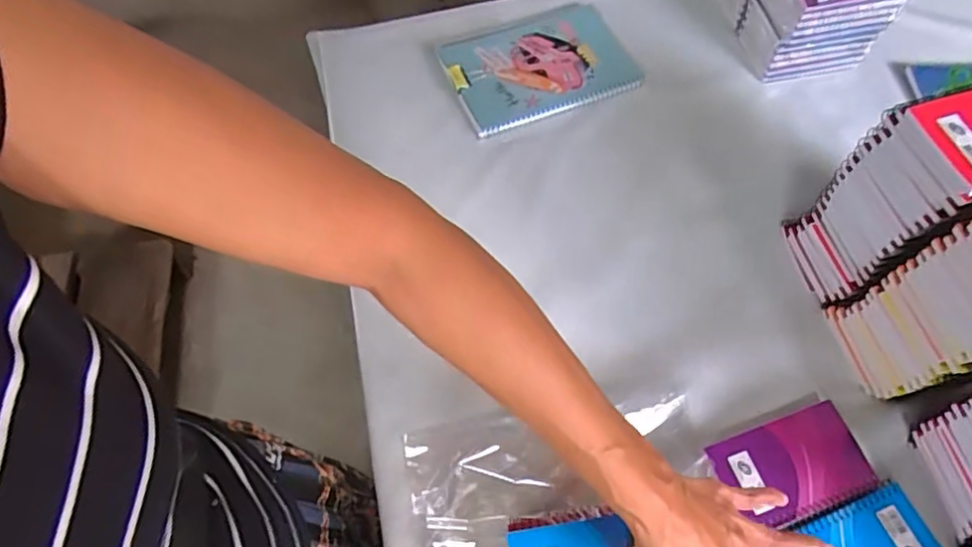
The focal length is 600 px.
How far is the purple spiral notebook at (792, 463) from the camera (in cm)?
52.1
